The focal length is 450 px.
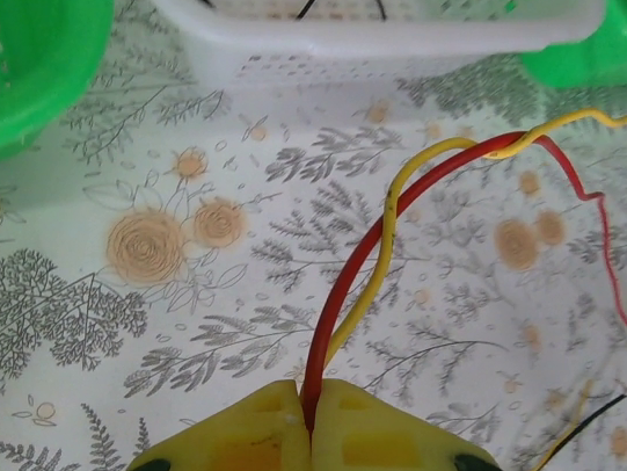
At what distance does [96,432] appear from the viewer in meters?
0.21

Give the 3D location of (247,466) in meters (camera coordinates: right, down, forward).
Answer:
(-0.011, 0.037, 0.071)

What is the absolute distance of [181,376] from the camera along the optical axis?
0.762 ft

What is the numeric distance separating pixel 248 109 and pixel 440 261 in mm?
163

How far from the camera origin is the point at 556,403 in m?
0.32

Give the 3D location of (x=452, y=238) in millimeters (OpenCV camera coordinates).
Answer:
(97, 2, 318)

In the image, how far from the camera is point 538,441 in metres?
0.30

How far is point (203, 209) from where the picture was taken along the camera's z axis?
258mm

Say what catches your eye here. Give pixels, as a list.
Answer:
- red cable (345, 279)
- yellow cable (392, 223)

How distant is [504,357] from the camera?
31.1cm

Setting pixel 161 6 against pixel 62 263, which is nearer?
pixel 161 6

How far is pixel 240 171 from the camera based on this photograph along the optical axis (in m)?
0.27

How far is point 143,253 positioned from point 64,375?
0.230 feet

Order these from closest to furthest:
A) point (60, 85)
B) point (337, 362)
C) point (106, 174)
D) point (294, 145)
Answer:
point (60, 85) < point (106, 174) < point (337, 362) < point (294, 145)

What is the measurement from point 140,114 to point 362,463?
0.785 feet

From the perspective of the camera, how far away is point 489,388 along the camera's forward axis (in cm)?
30.0

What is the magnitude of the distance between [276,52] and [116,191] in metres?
0.12

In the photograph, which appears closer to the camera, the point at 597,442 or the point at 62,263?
the point at 62,263
